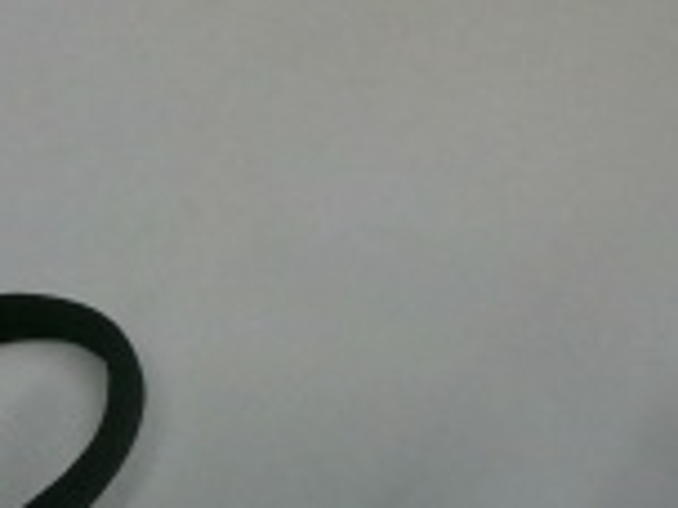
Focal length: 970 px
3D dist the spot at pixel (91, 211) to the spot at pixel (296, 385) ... 5.7 centimeters
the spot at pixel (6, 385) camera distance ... 16.1 centimeters
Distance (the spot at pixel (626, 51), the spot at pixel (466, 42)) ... 3.7 centimeters
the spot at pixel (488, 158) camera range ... 19.7 centimeters
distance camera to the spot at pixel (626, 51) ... 22.2 centimeters
